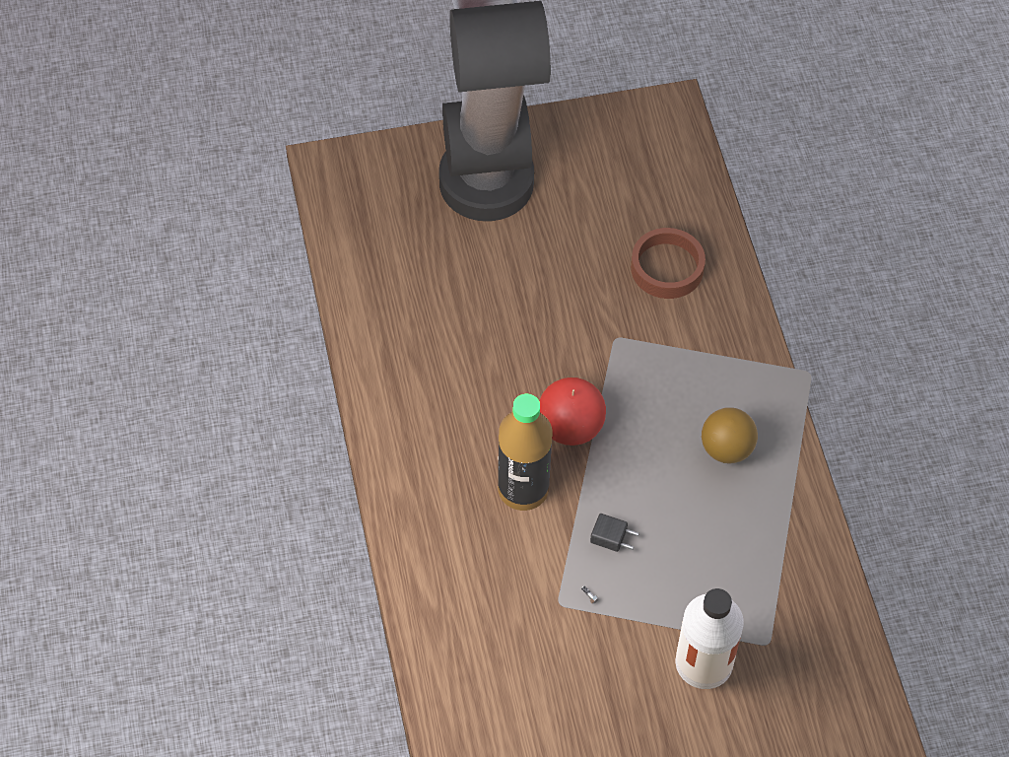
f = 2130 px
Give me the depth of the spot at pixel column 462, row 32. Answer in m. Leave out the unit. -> 2.33
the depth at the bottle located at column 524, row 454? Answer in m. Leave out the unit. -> 2.39
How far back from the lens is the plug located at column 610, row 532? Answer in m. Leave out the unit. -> 2.47
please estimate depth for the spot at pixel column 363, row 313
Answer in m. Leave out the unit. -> 2.65
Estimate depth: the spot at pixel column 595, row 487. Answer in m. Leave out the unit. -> 2.52
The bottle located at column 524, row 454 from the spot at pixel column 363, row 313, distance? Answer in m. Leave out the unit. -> 0.36
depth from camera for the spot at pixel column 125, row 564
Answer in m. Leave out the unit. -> 3.26
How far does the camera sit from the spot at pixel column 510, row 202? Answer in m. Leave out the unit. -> 2.70
